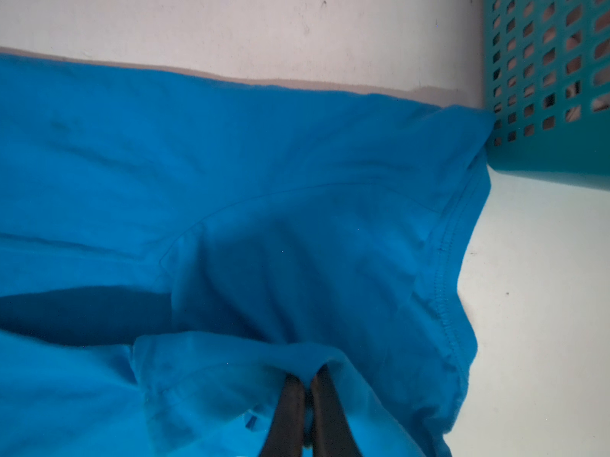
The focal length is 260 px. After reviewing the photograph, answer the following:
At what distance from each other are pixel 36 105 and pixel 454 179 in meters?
0.260

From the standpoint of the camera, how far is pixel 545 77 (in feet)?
0.446

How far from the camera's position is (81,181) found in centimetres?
15.2

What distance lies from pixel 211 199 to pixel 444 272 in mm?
171

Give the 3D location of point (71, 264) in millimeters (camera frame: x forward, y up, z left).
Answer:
(155, -20, 142)

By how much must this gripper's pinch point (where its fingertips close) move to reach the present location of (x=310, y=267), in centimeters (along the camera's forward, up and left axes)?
(7.6, 2.5, -0.5)

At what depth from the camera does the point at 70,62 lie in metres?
0.154

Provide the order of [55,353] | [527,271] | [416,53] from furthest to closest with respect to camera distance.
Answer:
[527,271], [416,53], [55,353]

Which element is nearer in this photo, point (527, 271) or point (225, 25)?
point (225, 25)

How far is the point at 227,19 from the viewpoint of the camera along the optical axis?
164mm

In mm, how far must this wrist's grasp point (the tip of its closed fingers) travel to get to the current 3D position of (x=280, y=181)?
107

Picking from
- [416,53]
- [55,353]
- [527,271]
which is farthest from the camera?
[527,271]

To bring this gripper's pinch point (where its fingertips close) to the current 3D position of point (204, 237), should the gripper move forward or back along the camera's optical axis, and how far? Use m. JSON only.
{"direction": "forward", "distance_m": 0.066}

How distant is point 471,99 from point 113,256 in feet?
0.867

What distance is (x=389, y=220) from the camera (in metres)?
0.172

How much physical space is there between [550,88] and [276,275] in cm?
17.8

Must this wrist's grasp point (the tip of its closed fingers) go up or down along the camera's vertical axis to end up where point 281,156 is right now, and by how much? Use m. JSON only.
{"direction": "up", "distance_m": 0.093}

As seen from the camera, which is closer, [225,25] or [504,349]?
[225,25]

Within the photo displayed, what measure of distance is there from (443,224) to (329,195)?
8.6 cm

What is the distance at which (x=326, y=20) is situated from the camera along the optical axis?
6.78 inches

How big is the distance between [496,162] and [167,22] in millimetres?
233

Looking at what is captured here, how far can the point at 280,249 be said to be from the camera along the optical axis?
16.8 cm

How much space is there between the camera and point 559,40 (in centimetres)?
12.5

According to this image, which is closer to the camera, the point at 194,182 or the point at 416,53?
the point at 194,182

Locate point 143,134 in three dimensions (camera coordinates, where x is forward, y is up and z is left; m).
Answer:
(0.154, 0.053, 0.097)

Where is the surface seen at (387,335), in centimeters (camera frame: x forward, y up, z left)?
(18.7, -7.3, -6.0)

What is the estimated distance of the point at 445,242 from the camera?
18.6cm
